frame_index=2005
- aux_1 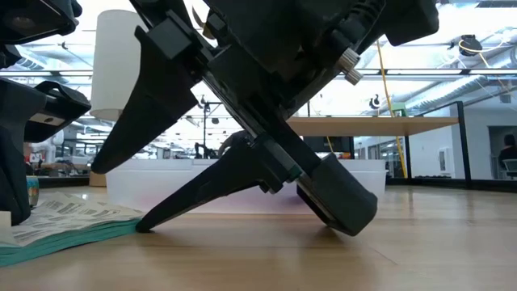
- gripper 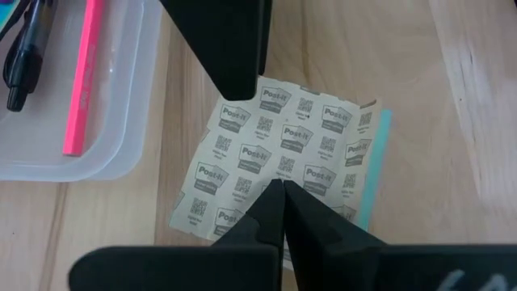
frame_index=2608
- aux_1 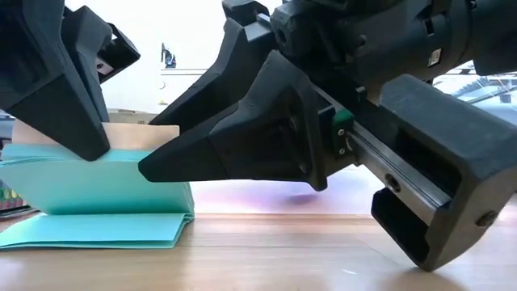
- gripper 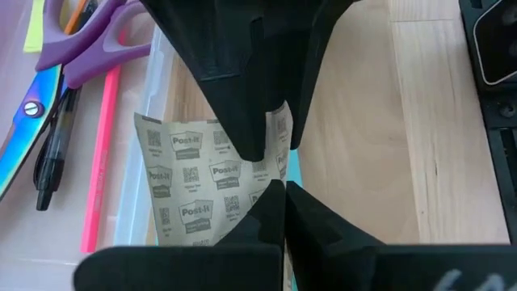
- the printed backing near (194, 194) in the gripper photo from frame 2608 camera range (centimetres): 11.3
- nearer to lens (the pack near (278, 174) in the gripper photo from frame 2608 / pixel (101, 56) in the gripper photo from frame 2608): pack near (278, 174) in the gripper photo from frame 2608
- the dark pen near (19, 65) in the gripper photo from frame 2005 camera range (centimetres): 10.8
